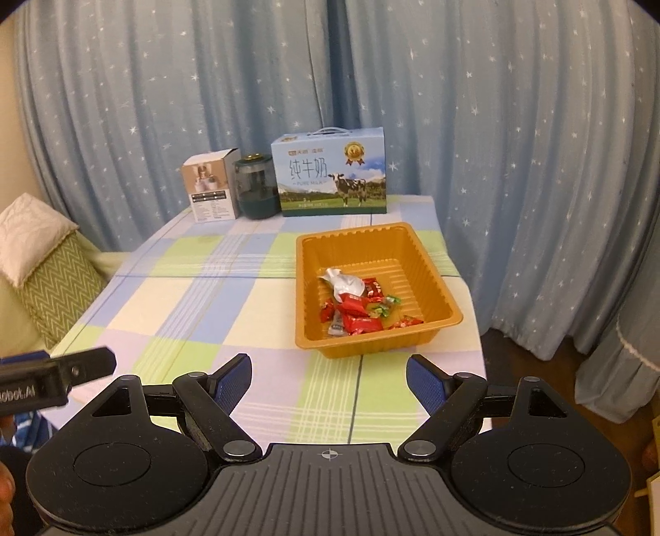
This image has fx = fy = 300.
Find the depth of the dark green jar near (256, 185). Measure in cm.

78.1 cm or so.

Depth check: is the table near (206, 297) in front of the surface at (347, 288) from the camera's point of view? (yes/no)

No.

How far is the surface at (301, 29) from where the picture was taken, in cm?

Estimated at 62.3 cm.

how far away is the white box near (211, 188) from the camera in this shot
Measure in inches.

It's 31.1 in away.

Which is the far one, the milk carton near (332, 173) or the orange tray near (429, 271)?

I think the milk carton.

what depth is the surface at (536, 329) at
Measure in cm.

The camera is 114.9 cm from the surface at (536, 329).

